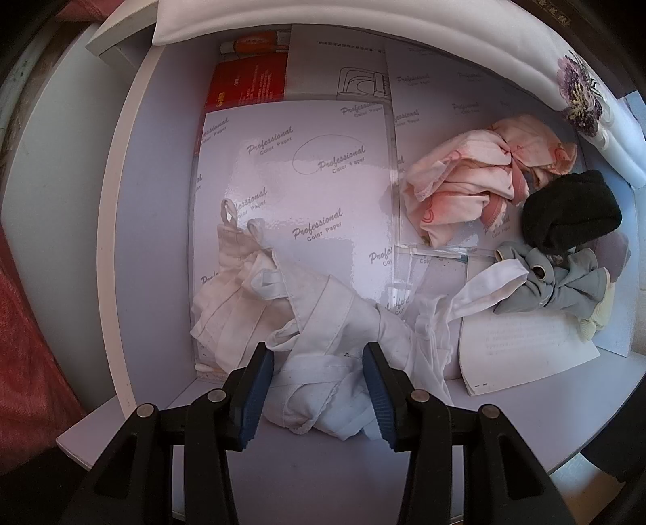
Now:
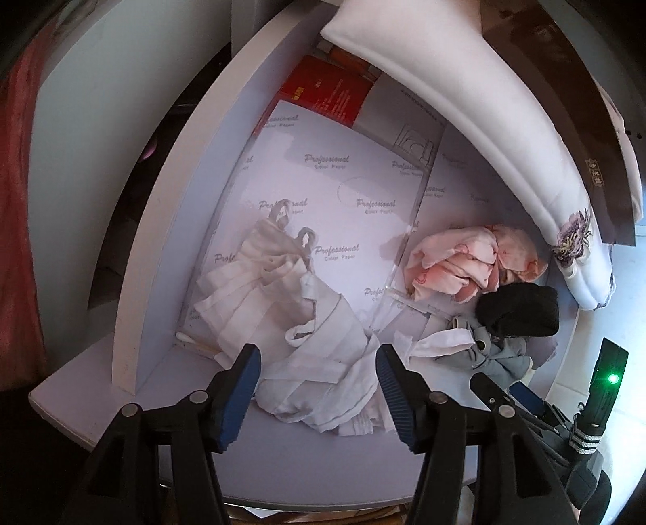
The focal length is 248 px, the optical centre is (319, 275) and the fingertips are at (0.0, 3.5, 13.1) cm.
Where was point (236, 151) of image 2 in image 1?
[184, 178]
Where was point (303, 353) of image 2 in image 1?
[295, 355]
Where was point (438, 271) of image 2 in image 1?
[443, 198]
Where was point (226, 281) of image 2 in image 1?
[209, 300]
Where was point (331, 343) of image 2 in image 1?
[326, 337]
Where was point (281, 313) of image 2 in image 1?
[277, 315]
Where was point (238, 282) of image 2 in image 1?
[221, 297]
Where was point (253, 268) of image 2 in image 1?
[230, 278]
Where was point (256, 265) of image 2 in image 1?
[232, 274]
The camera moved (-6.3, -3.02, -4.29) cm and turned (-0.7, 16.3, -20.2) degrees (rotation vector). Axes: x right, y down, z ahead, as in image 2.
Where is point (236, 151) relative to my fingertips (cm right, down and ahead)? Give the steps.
Match in image 1: (184, 178)
Lens distortion: too large to triangulate
Depth ≈ 19.2 cm
Right of the camera ≈ -7.4 cm
Down from the camera ≈ -11.1 cm
Offset = (right, down, depth) − fingertips = (-7.4, -11.1, 19.2) − (0.0, 3.5, 13.1) = (-7.4, -14.6, 6.1) cm
Between the fingers? no
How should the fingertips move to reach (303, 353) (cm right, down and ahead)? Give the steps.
Match in image 1: (295, 355)
Lens distortion: small
With the camera's turn undone = (295, 355) rotated by (0.7, -16.3, 20.2) degrees = (192, 331)
Parallax in x = 192 − 303 = -111 px
Pixels from centre = 192 − 319 = -127 px
Depth = (focal length × move right − pixels from centre × move ahead) ÷ parallax = (248 × (-6.3) − (-127) × (-4.29)) ÷ (-111) = (-1562.4 − 544.83) ÷ (-111) = -2107.23 ÷ (-111) = 19.0 cm
Right of the camera ≈ -1.3 cm
Down from the camera ≈ 6.1 cm
Offset = (right, down, depth) − fingertips = (-1.3, 6.1, 19.0) − (0.0, 3.5, 13.1) = (-1.3, 2.6, 5.9) cm
Between the fingers? no
